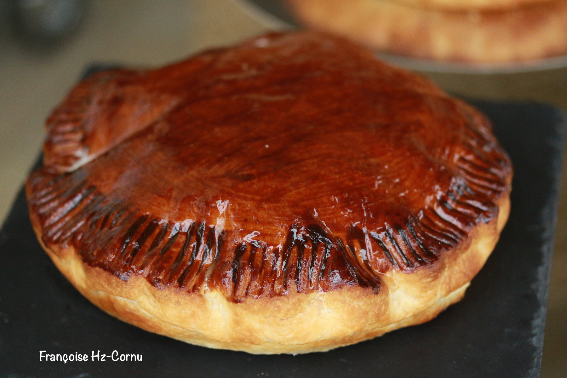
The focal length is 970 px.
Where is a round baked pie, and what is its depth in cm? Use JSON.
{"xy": [271, 195], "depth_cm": 47.9}
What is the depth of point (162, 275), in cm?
46.7
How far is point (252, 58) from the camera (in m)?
0.568
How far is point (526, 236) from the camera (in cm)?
55.1
